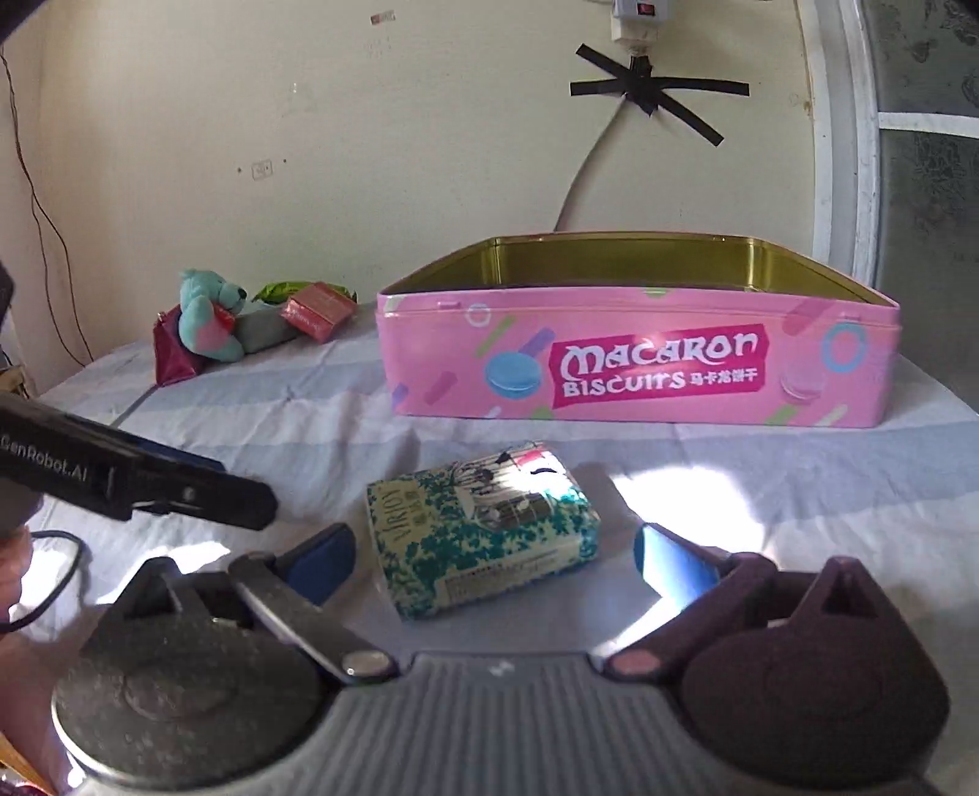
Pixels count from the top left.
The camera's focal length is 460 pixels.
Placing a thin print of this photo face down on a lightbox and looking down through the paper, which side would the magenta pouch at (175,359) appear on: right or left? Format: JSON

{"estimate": "right"}

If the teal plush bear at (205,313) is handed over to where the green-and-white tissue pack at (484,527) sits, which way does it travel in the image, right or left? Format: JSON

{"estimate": "right"}

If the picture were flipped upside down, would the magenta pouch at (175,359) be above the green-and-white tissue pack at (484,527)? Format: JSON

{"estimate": "no"}

